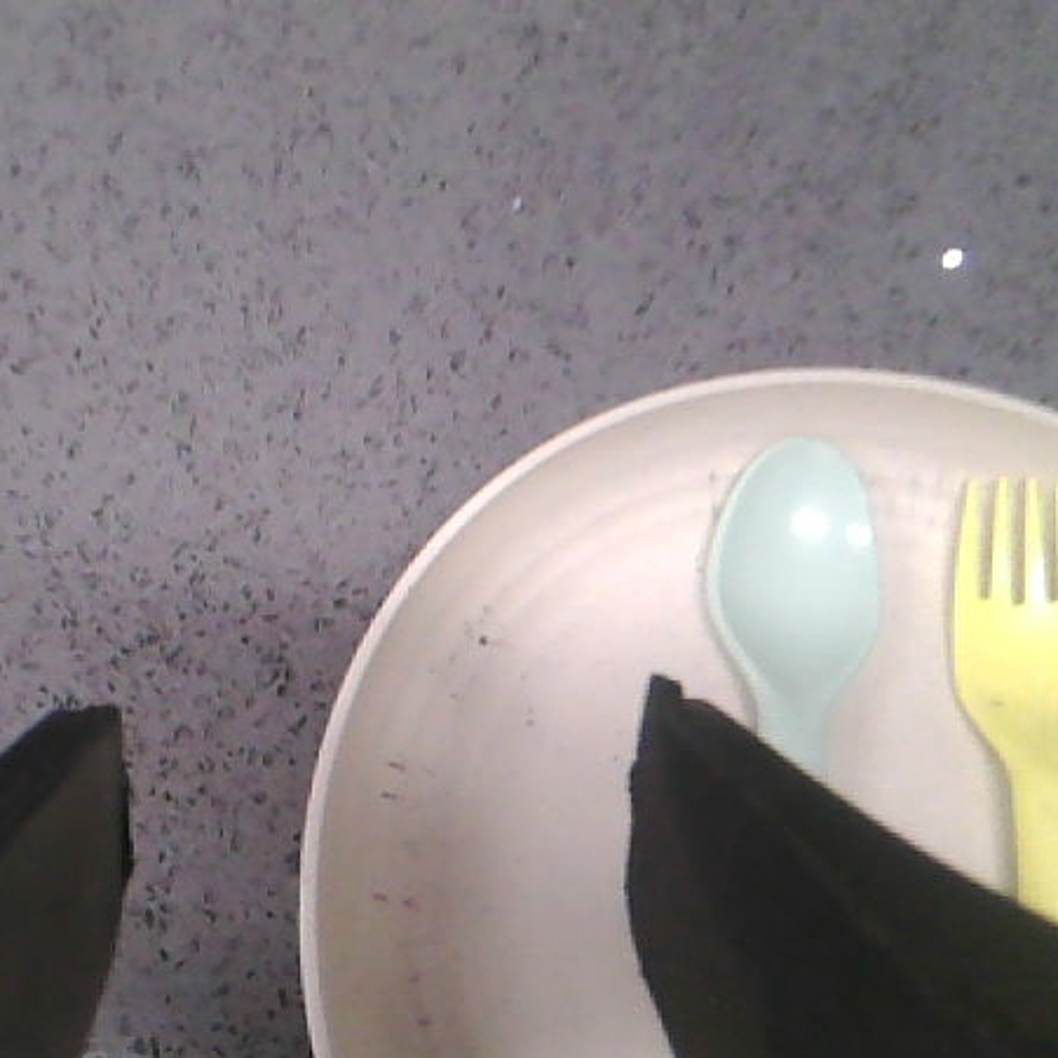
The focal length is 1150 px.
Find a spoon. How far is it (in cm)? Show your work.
Position in the image: (789, 573)
Opposite edges: (709, 606), (878, 606)
Span in pixels = 878 - 709 = 169 px
True span ≈ 3.3 cm
Distance from the camera = focal length * true span / span in pixels = 1150 * 3.3 / 169 = 22.5 cm
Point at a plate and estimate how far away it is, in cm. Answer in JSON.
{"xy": [477, 995], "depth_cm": 21.0}
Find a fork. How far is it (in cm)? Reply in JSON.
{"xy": [1031, 686], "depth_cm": 22.6}
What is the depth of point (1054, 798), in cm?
21.8
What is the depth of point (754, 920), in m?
0.09
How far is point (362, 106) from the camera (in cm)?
29.3
